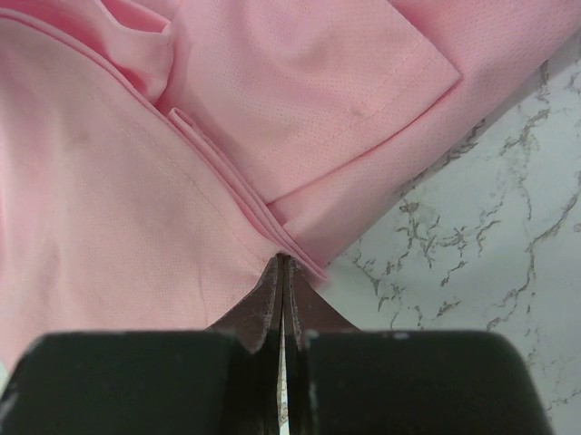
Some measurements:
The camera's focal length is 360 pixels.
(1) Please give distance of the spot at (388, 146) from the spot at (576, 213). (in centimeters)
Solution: A string stretched from the spot at (388, 146) to the spot at (576, 213) would measure 6.4 centimeters.
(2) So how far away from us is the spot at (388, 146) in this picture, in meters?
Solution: The z-distance from the camera to the spot at (388, 146) is 0.132 meters.
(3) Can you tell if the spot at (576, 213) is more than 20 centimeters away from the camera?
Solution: nope
